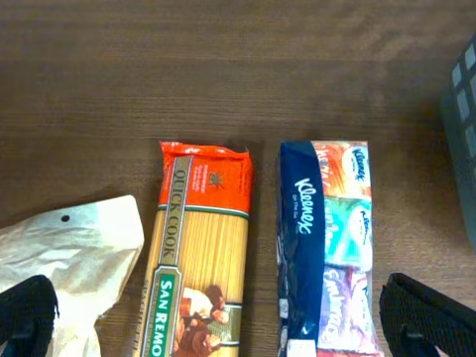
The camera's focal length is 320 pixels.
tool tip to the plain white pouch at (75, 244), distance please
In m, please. Around 0.237 m, I'd say.
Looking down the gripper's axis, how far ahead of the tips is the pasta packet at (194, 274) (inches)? I'd say 5.2 in.
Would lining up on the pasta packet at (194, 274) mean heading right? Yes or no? No.
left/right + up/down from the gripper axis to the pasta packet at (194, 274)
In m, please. Aligning the claw with the pasta packet at (194, 274) in the gripper's own frame takes 0.026 m to the left and 0.114 m down.
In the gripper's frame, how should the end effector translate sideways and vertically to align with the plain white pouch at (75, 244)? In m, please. Go 0.136 m to the left and 0.107 m down.
